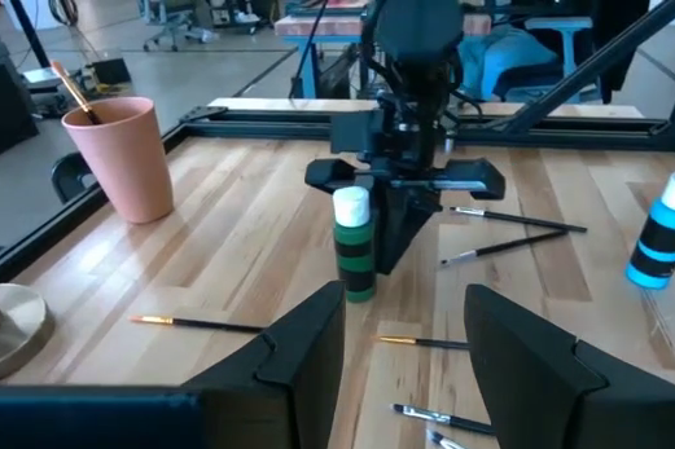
Suppose a tracker confused the two and placed the orange cup at the small green bottle located at (354, 233)'s location. In the image, is its error toward the left or right? right
If the arm must grab whichever item is horizontally nearer the right edge of the image, which does it take, the small green bottle located at (354, 233) or the orange cup? the small green bottle
Suppose a gap were cut just big enough for the white cap located at (350, 198) to drop through. Could the orange cup be dropped through it? no
When sorting by increasing size, is it an error if the orange cup comes earlier than the white cap located at (350, 198)? yes
